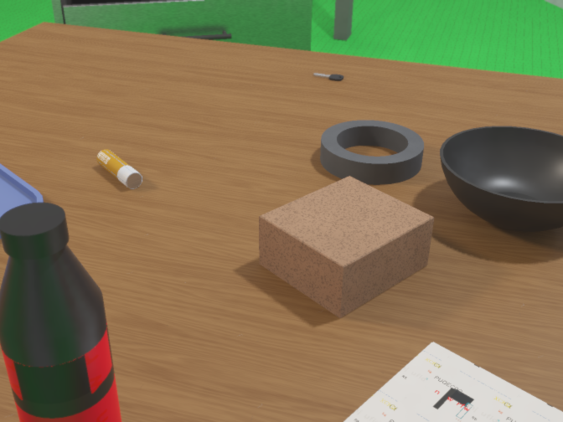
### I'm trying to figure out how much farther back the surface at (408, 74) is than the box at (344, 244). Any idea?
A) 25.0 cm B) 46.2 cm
B

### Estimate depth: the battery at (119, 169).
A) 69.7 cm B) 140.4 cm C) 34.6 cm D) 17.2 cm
A

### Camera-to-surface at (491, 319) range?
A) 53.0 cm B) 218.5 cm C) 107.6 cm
A

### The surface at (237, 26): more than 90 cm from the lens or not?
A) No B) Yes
B

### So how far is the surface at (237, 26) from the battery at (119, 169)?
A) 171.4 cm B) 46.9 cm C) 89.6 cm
C

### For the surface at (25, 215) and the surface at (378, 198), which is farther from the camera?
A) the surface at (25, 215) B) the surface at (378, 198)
B

